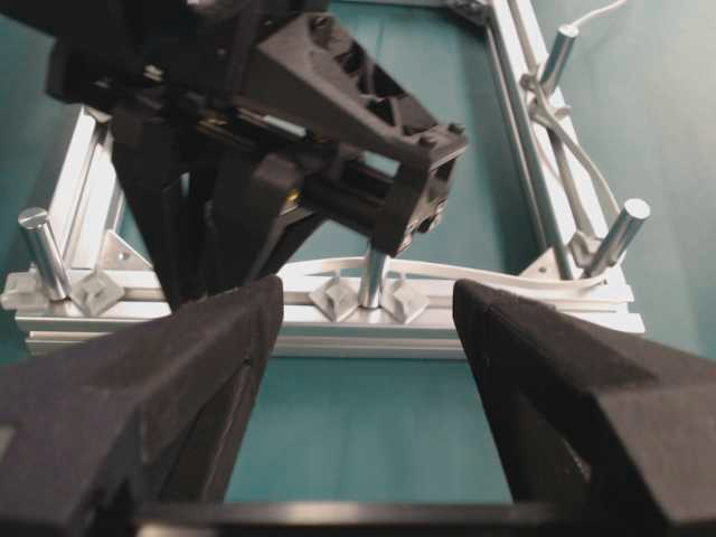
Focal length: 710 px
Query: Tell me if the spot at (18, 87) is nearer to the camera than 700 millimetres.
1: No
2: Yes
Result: 2
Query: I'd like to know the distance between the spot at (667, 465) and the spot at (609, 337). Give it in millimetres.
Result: 31 millimetres
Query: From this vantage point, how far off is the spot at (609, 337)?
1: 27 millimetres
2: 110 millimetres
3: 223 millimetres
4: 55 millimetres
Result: 2
